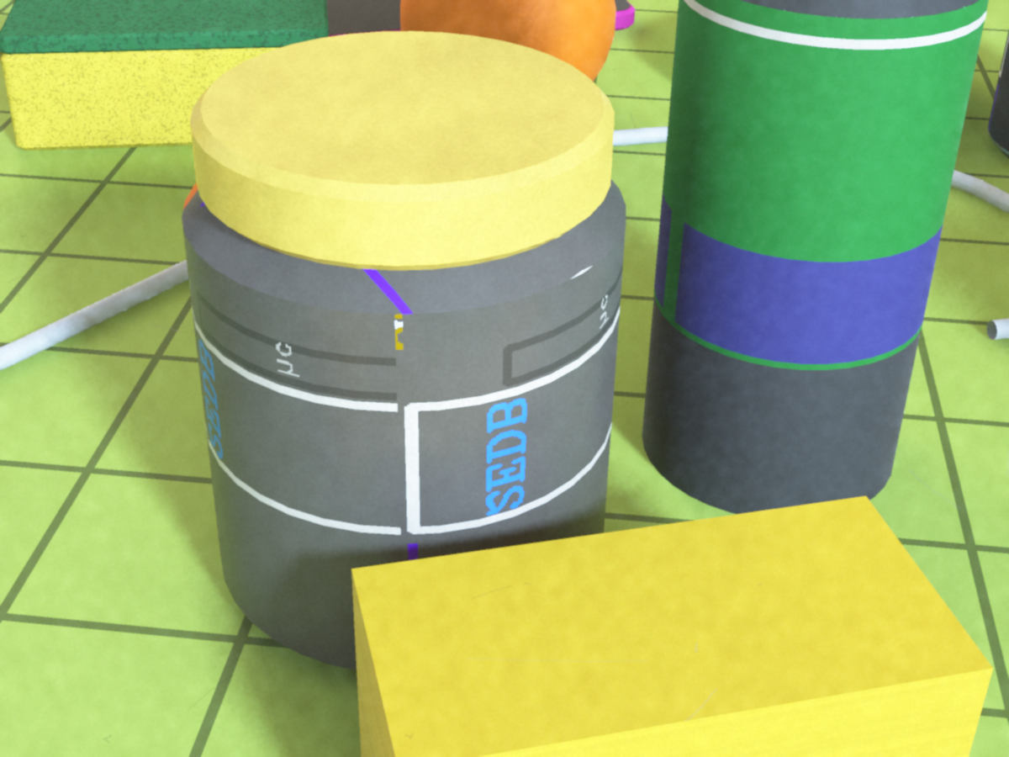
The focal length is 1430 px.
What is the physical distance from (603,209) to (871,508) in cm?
7.0

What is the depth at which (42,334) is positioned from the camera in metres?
0.373

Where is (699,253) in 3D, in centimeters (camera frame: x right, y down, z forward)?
(4.1, -2.6, 29.7)

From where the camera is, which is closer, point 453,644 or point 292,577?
point 453,644

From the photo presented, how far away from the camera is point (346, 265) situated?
0.229 meters

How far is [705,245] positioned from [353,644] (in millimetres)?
107

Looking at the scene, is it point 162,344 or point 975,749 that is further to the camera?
point 162,344

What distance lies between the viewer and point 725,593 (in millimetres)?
231

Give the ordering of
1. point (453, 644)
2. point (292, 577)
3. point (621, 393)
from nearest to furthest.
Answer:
point (453, 644), point (292, 577), point (621, 393)

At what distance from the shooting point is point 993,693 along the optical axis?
0.277 m

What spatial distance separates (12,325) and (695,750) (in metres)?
0.247

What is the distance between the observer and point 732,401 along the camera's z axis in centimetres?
30.8

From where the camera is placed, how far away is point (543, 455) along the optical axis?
0.254m

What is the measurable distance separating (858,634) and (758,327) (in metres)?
0.089

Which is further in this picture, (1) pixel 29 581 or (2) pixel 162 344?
(2) pixel 162 344

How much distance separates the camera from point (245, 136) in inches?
9.26

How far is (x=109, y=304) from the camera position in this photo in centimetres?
38.7

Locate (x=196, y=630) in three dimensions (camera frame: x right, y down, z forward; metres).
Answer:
(-0.062, 0.051, 0.288)

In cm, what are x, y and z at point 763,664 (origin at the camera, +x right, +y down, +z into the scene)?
(3.9, 4.3, 21.7)

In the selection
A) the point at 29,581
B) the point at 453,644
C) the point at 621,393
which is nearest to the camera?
the point at 453,644

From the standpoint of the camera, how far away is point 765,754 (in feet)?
0.708

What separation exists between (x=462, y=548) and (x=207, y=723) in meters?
0.060

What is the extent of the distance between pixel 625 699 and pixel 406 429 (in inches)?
2.32
